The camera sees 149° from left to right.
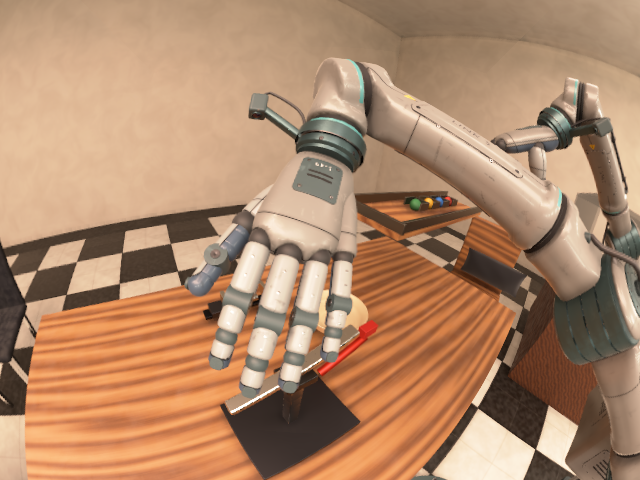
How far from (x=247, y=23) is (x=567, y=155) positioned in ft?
17.46

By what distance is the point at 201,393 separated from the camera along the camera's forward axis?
43.9cm

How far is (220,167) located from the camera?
3.39 meters

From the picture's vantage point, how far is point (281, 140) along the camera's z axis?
3810 mm

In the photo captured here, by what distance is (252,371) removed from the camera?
0.12 m

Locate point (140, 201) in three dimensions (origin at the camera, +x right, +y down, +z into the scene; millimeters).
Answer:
(-2541, -545, 2813)

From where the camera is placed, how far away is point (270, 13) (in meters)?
2.58

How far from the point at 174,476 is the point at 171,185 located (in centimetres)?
356.2

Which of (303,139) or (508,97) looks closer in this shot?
(303,139)

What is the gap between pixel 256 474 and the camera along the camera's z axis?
0.987ft

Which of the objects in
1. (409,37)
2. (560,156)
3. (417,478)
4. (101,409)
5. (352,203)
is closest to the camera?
(352,203)

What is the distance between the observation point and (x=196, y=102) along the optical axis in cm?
272.2

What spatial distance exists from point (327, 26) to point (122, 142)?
3.78m

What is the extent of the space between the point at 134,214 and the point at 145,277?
5.237 ft

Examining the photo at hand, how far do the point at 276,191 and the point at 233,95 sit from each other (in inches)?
145.59

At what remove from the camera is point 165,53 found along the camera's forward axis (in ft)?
6.90

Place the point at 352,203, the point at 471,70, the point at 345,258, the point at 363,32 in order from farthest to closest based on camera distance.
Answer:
1. the point at 363,32
2. the point at 471,70
3. the point at 352,203
4. the point at 345,258

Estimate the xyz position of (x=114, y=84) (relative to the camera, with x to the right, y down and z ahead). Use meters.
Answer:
(-2.597, -1.965, 1.882)

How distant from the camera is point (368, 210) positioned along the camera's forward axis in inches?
23.64

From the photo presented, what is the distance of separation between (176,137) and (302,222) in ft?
11.67

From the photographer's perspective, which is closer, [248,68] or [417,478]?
[417,478]

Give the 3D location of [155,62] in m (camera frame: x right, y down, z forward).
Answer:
(-2.129, -2.298, 2.087)

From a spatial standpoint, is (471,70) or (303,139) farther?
(471,70)
